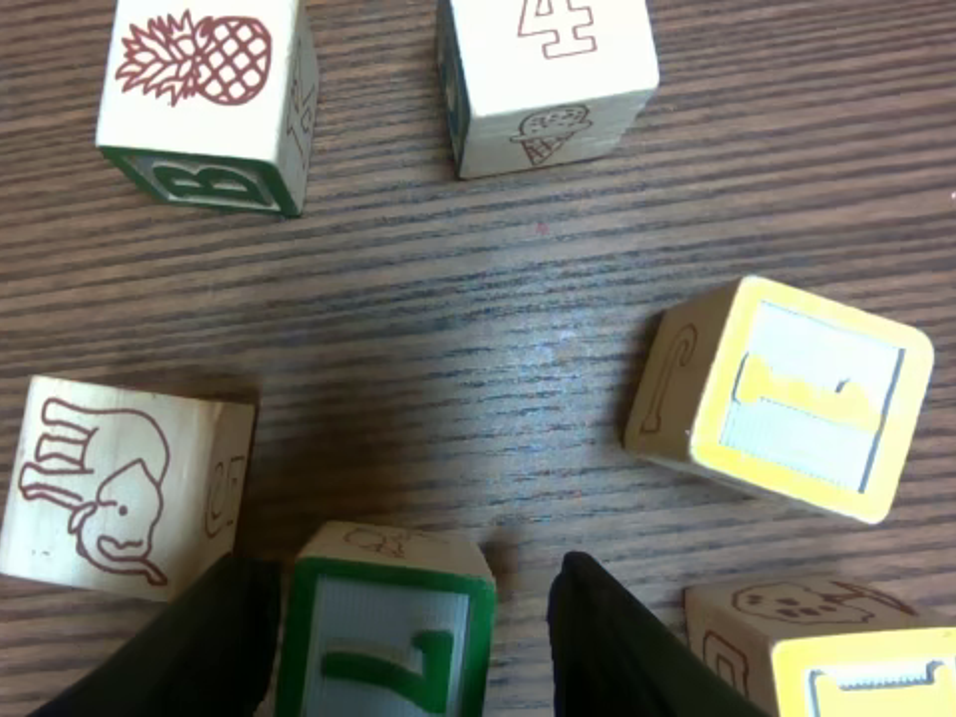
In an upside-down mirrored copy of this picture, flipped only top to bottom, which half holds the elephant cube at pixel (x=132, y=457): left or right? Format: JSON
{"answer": "left"}
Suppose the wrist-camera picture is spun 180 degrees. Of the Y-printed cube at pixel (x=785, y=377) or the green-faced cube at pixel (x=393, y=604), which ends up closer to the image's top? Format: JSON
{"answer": "the green-faced cube"}
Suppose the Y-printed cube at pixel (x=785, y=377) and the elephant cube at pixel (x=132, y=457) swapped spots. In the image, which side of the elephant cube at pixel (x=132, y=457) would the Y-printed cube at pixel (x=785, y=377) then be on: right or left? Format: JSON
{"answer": "left"}
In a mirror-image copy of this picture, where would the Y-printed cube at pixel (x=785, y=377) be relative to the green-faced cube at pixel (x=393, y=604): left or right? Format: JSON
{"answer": "left"}
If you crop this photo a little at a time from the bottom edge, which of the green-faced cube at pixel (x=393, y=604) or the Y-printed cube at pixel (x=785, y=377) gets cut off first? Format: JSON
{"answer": "the green-faced cube"}
